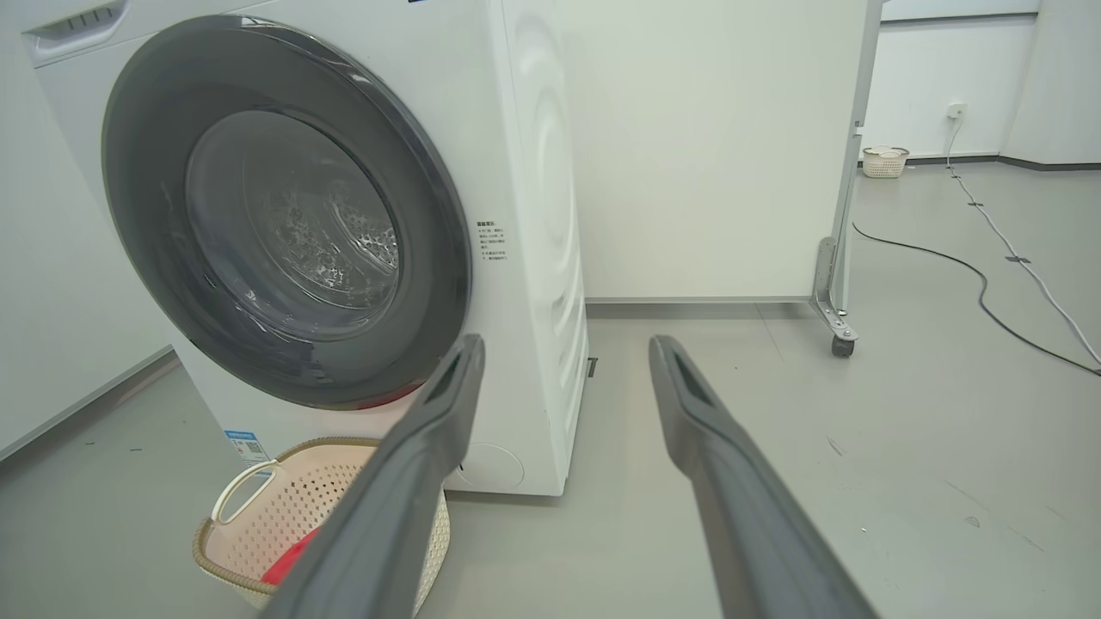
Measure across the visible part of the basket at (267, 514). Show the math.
Real size ~ 22.2 cm
Edges: (221, 580), (322, 438)
Apparent size = sqrt((322 - 221)**2 + (580 - 438)**2) = 174 px
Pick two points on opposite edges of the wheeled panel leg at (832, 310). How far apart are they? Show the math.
Real size ~ 24.3 cm
Edges: (819, 253), (843, 356)
Apparent size = sqrt((843 - 819)**2 + (356 - 253)**2) = 106 px
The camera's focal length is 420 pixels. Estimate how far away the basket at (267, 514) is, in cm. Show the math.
Distance = focal length * real size / apparent size = 420 * 22.2 / 174 = 53.6 cm
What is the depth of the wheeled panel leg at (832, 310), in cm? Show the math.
Distance = focal length * real size / apparent size = 420 * 24.3 / 106 = 96.3 cm
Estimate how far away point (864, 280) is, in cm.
121.9
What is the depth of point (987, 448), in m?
0.650
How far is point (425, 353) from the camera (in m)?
0.520
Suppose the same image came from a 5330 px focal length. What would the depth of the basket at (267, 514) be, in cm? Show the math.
Distance = focal length * real size / apparent size = 5330 * 22.2 / 174 = 680.0 cm
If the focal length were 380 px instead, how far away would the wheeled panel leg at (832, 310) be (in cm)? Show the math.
Distance = focal length * real size / apparent size = 380 * 24.3 / 106 = 87.1 cm
